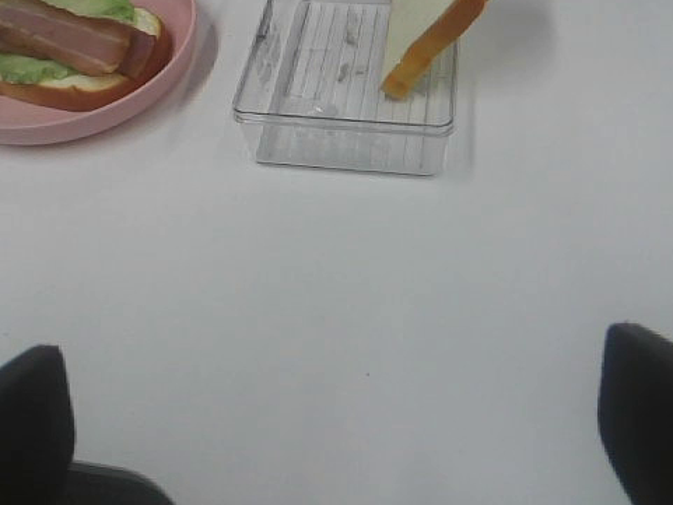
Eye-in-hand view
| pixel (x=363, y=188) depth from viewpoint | 431 millimeters |
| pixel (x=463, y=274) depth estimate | 393 millimeters |
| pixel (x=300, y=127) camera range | 409 millimeters |
